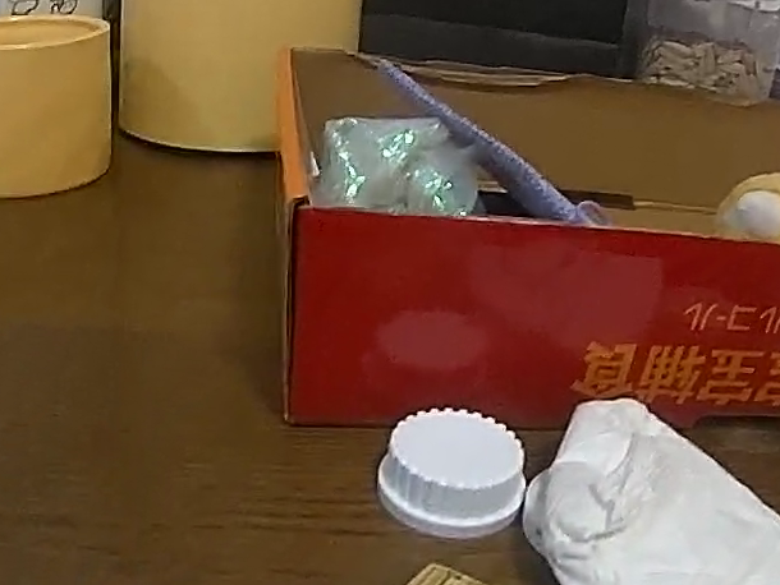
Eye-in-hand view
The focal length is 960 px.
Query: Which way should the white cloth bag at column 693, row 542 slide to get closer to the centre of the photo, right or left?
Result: left
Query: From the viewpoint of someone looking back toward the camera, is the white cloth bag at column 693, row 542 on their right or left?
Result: left
